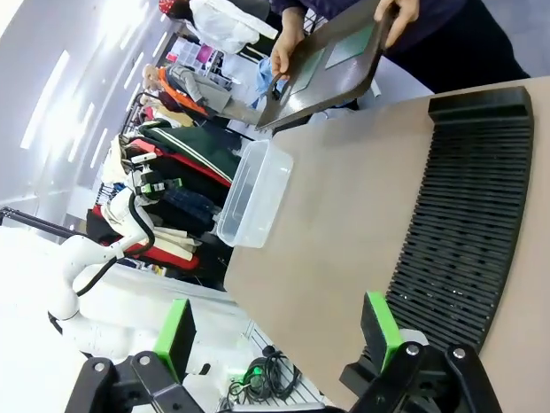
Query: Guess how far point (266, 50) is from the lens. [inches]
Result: 92.3
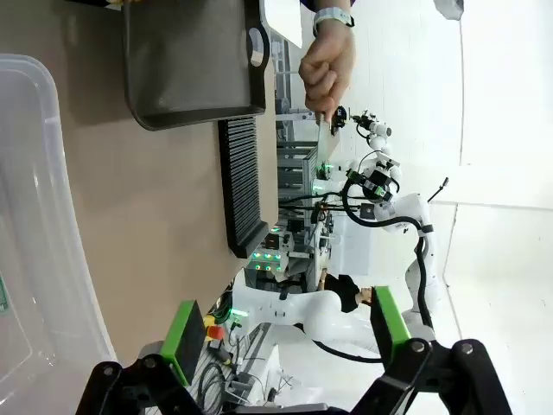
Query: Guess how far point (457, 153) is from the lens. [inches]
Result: 157.3
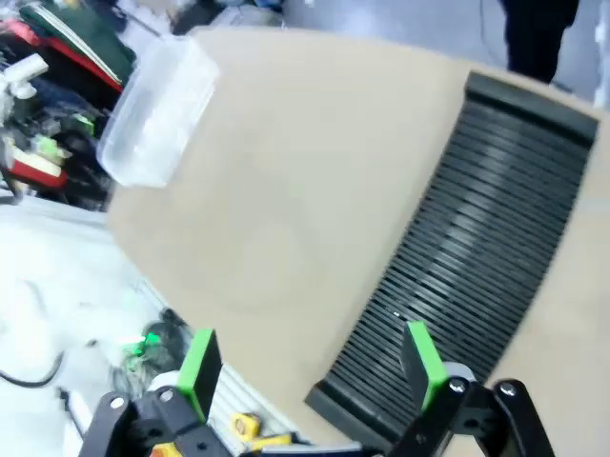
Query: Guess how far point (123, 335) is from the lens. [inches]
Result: 32.2
